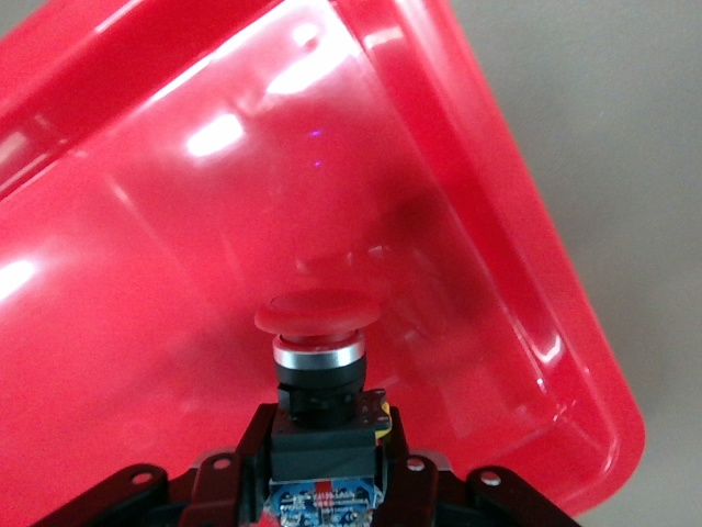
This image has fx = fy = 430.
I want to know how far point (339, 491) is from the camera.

about 0.127 metres

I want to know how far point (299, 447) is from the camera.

about 0.125 metres

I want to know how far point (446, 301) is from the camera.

about 0.178 metres

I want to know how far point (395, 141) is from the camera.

about 0.156 metres

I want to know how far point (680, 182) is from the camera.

about 0.169 metres

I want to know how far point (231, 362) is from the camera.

about 0.183 metres

